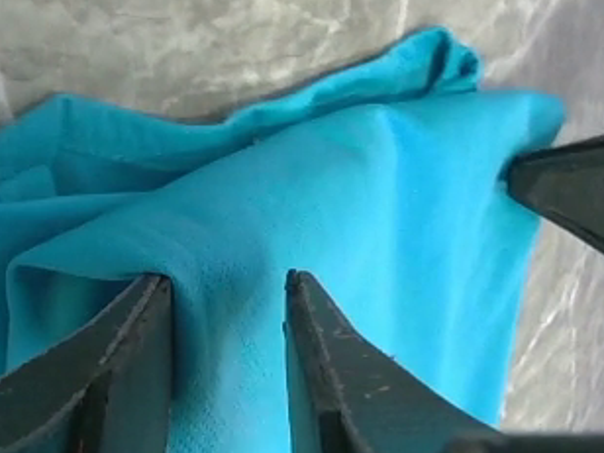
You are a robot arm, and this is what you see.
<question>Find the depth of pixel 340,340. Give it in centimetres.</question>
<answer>10.6 cm</answer>
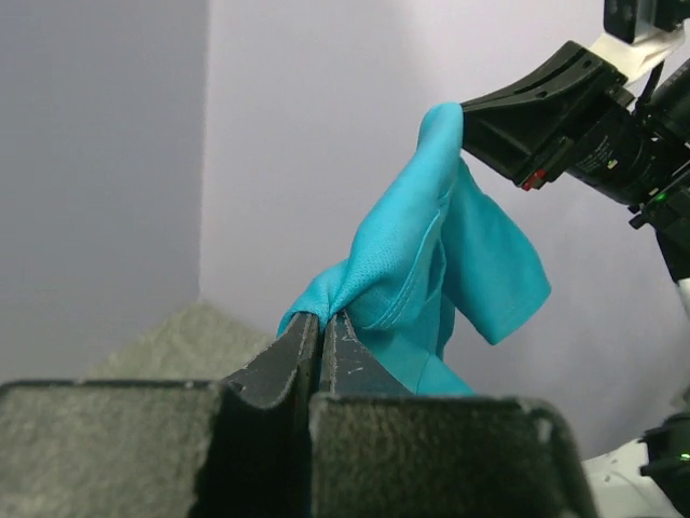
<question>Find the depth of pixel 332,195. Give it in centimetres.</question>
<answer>81.3 cm</answer>
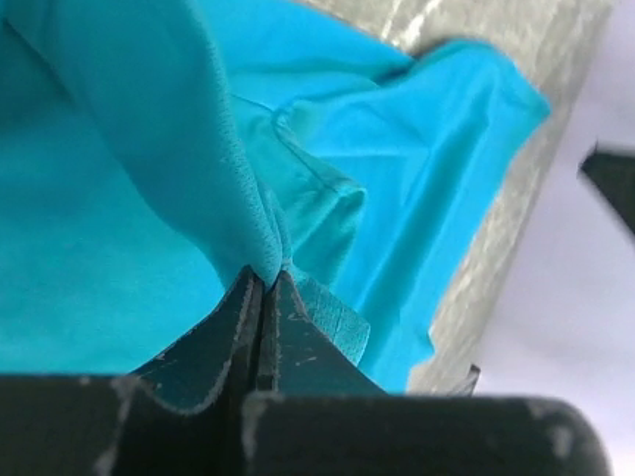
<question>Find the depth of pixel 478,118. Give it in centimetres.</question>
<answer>41.3 cm</answer>
